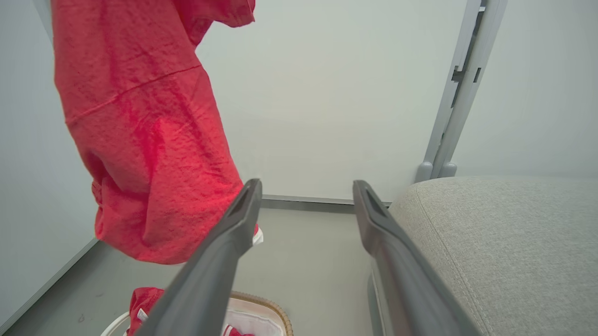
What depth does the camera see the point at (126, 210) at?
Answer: Its depth is about 20.9 centimeters.
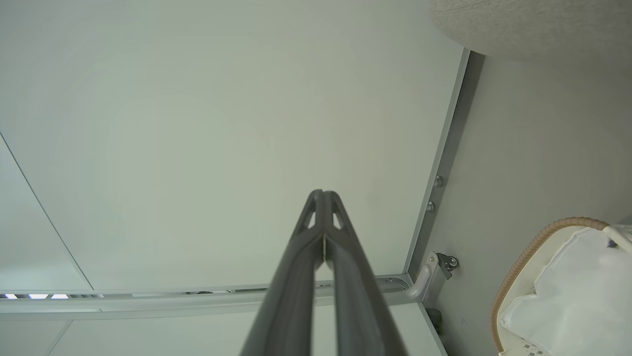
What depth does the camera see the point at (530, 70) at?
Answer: Its depth is about 48.5 centimeters.
